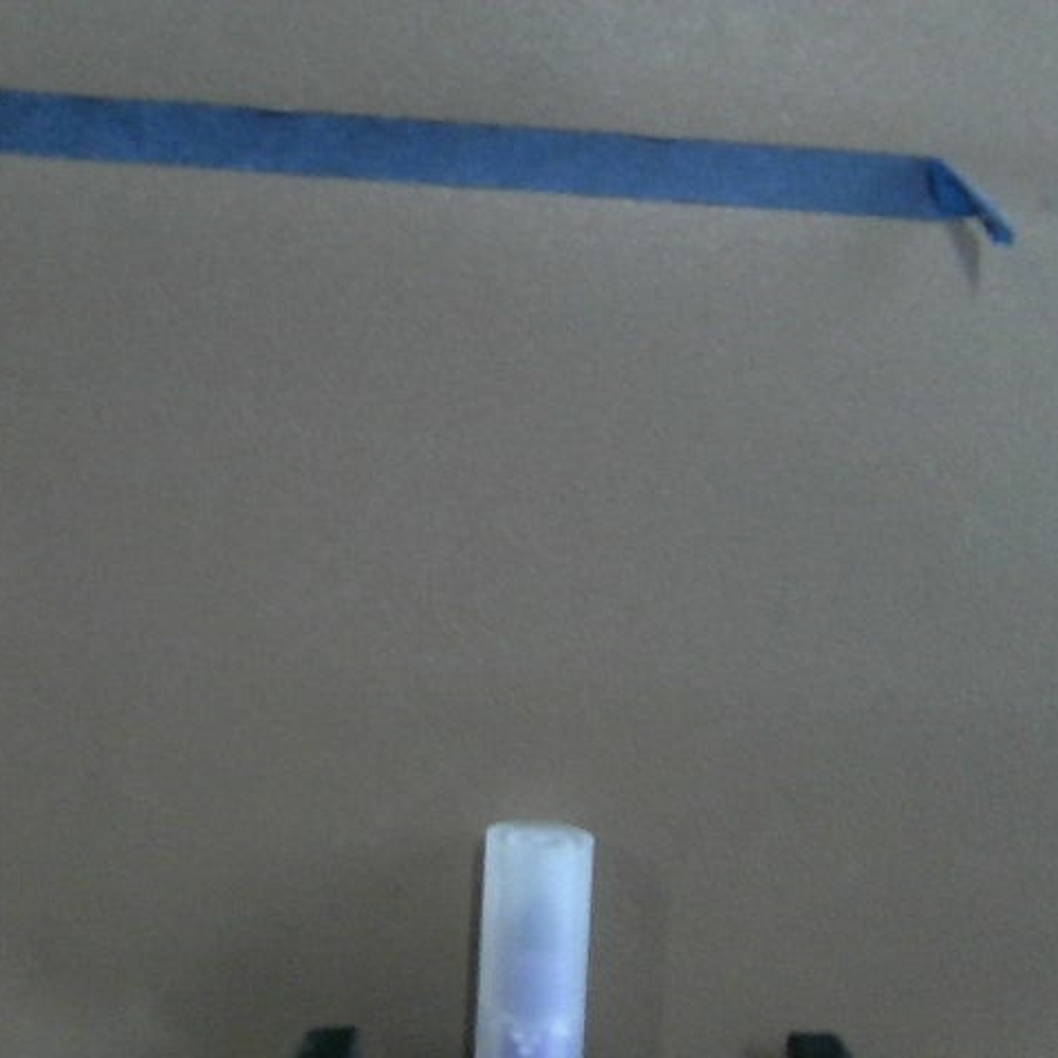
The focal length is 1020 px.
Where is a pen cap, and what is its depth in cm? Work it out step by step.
Position in the image: (538, 937)
Edges: (476, 938), (590, 945)
Span in the image = sqrt((590 - 476)^2 + (945 - 938)^2) = 114 px
Actual span: about 1.7 cm
Distance = focal length * actual span / span in the image = 1020 * 1.7 / 114 = 15.2 cm
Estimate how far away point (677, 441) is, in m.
0.157
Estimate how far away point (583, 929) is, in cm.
14.8
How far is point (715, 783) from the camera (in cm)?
15.6
